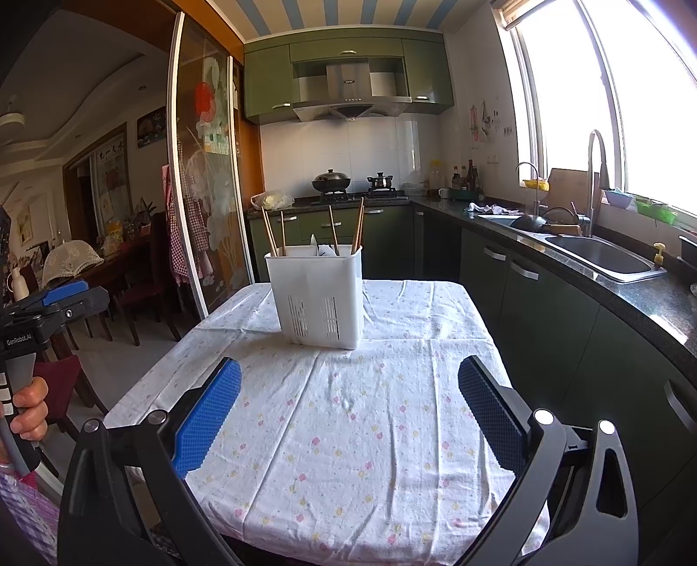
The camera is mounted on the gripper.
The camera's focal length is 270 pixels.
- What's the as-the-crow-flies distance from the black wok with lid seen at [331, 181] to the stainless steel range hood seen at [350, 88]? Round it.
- About 84 centimeters
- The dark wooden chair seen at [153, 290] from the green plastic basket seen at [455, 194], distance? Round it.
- About 235 centimeters
